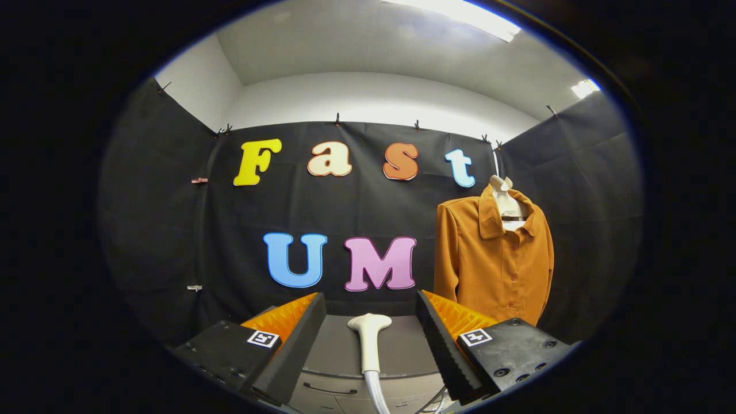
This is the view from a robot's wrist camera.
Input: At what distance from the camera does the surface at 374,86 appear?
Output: The surface at 374,86 sits about 119 centimetres away.
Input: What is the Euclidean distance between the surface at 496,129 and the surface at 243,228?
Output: It's about 206 centimetres.
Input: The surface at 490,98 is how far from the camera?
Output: About 134 centimetres from the camera.
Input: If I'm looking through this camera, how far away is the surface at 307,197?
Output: 92 centimetres, roughly.
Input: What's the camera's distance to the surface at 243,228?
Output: It's 84 centimetres away.
